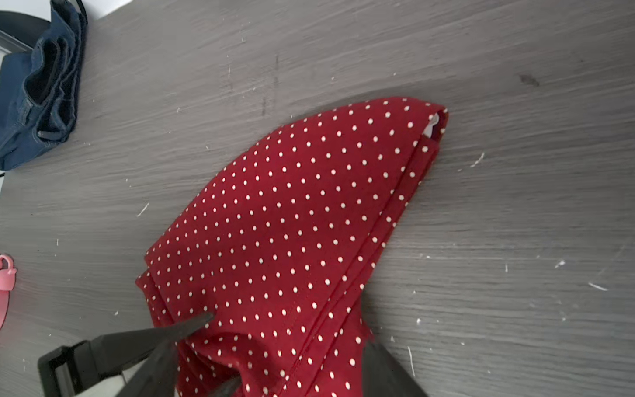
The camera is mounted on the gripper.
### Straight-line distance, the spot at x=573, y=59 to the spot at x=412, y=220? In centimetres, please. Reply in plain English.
The Euclidean distance from the spot at x=573, y=59 to the spot at x=412, y=220 measures 14 centimeters.

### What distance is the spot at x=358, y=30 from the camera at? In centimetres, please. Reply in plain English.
The distance from the camera to the spot at x=358, y=30 comes out to 28 centimeters.

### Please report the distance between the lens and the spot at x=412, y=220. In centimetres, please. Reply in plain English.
The z-distance from the camera to the spot at x=412, y=220 is 23 centimeters.

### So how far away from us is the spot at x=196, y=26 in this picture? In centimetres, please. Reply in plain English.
Along the camera's viewing axis, the spot at x=196, y=26 is 36 centimeters out.

